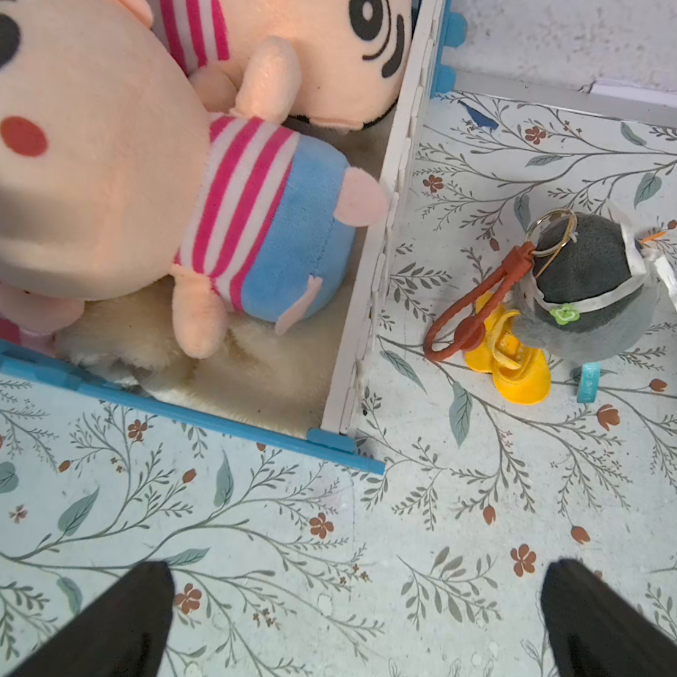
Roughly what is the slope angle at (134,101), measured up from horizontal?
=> 41 deg
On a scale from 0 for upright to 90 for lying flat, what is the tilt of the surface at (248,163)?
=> 74 deg
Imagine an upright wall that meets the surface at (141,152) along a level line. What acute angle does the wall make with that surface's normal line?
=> 56 deg
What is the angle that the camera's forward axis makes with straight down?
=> 18 deg
